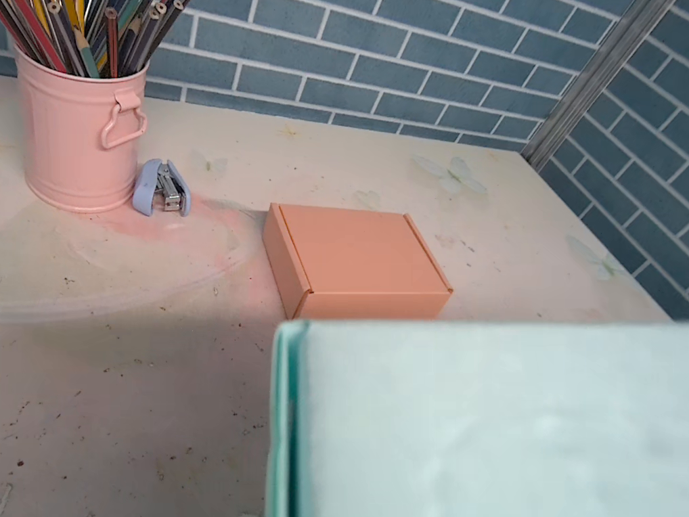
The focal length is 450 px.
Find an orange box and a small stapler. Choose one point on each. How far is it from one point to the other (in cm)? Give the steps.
Orange box: pixel (352, 261), depth ≈ 39.8 cm
Small stapler: pixel (162, 185), depth ≈ 42.2 cm
Difference in the image plane ≈ 18.5 cm
Depth difference = 42.2 − 39.8 = 2.4 cm
Distance = √(difference in the image plane² + depth difference²) = √(18.5² + 2.4²) = 18.7 cm
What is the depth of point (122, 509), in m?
0.26
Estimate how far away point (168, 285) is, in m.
0.37
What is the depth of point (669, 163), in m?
0.68
